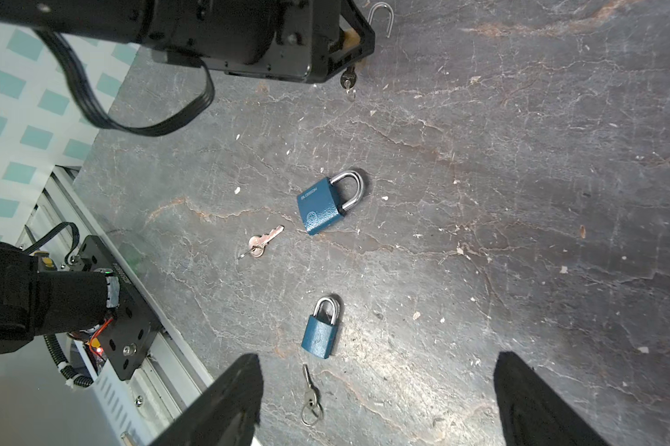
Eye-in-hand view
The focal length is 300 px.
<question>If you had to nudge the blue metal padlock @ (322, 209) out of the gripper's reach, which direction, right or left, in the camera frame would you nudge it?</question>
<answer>Left</answer>
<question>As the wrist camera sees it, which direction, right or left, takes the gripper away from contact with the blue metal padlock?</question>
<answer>Right</answer>
